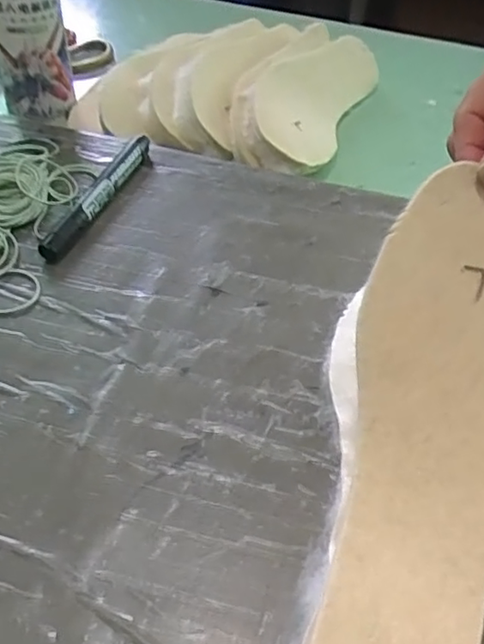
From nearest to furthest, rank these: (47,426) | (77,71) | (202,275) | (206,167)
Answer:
1. (47,426)
2. (202,275)
3. (206,167)
4. (77,71)

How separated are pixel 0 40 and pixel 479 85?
435 mm

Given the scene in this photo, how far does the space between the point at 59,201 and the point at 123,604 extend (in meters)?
0.302

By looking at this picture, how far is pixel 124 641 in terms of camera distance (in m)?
0.267

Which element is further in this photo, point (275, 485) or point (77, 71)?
point (77, 71)

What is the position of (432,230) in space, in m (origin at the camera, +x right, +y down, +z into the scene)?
(0.094, -0.045, 0.301)

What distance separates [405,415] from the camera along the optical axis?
279 millimetres

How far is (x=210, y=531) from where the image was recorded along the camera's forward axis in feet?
0.995

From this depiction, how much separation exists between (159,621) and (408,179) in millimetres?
480

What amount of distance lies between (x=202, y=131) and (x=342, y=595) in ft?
1.380

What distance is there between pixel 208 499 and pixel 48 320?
162mm

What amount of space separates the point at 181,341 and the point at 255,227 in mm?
120

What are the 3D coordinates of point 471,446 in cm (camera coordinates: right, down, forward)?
(10.8, 5.8, 28.0)

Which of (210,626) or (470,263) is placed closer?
(210,626)

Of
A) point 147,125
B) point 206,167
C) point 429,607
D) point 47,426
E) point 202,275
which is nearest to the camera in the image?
point 429,607

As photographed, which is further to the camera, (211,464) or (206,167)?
(206,167)

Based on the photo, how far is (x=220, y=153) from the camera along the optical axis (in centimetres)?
55.2

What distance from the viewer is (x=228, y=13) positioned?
92.1 centimetres

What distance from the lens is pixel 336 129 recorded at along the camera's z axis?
2.126ft

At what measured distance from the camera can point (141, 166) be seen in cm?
49.9

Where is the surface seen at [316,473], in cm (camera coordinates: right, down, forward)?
(4.0, 8.2, 32.5)

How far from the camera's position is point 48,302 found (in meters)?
0.405

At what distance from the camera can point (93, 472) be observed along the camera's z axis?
1.060 ft
